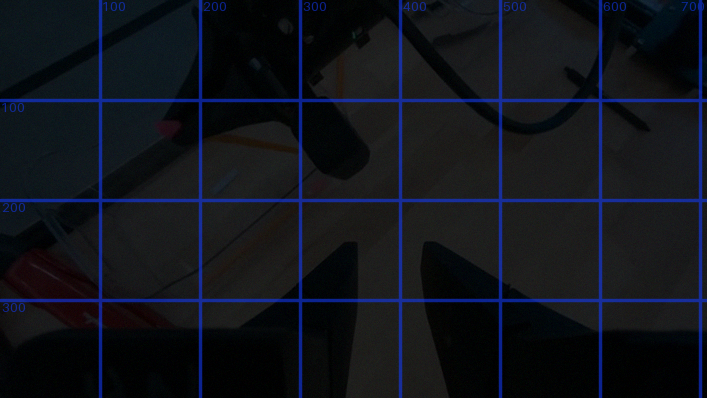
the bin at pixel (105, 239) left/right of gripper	left
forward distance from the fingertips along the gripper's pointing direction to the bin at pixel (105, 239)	25.4 centimetres
